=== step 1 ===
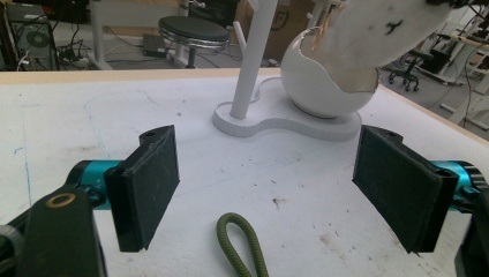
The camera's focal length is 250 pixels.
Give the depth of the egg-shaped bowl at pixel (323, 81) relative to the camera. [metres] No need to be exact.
roughly 0.30 m
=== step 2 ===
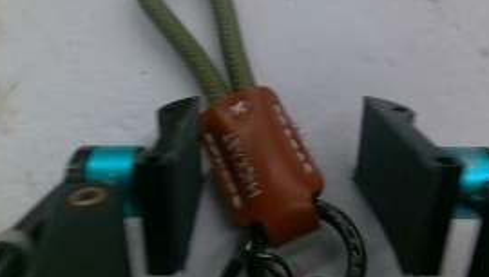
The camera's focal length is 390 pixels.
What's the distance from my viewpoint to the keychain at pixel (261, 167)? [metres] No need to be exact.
roughly 0.09 m
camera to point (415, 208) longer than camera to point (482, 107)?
nope
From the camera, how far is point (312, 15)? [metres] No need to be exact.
roughly 0.13 m
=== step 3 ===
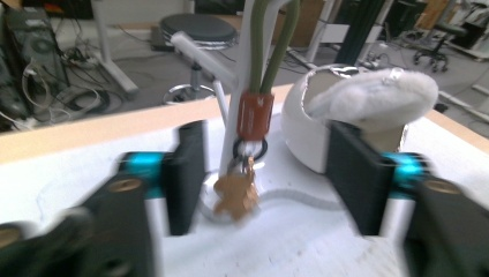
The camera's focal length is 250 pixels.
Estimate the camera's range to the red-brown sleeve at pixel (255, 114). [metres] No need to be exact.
roughly 0.16 m
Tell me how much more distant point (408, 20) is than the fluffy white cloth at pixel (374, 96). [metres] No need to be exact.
roughly 3.23 m
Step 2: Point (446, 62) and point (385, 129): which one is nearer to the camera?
point (385, 129)
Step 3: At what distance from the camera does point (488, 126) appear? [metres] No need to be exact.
roughly 2.11 m
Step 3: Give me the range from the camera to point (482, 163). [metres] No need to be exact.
roughly 0.41 m
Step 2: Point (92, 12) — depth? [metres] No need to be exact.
roughly 0.13 m
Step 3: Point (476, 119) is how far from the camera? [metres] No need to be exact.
roughly 2.18 m
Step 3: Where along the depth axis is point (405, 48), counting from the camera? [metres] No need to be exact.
roughly 3.41 m
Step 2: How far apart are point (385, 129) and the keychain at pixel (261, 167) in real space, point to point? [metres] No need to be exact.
roughly 0.03 m
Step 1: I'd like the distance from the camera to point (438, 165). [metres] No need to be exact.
roughly 0.08 m
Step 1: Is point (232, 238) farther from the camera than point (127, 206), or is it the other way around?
point (232, 238)
